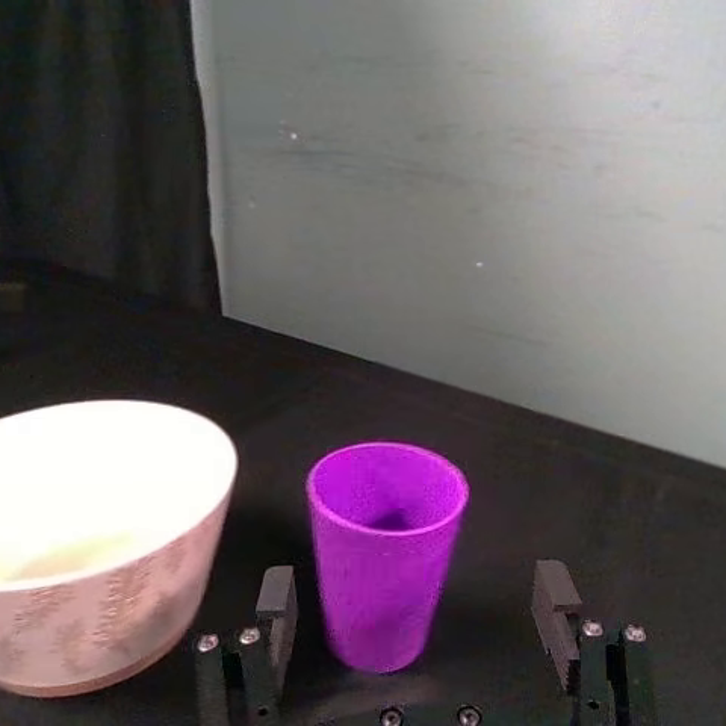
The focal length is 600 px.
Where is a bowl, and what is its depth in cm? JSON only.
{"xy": [59, 530], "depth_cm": 29.3}
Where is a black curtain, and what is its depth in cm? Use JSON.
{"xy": [44, 136], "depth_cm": 83.8}
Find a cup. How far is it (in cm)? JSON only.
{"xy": [386, 552], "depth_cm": 22.0}
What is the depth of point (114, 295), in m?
0.696
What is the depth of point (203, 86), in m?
0.929
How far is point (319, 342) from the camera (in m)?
0.982
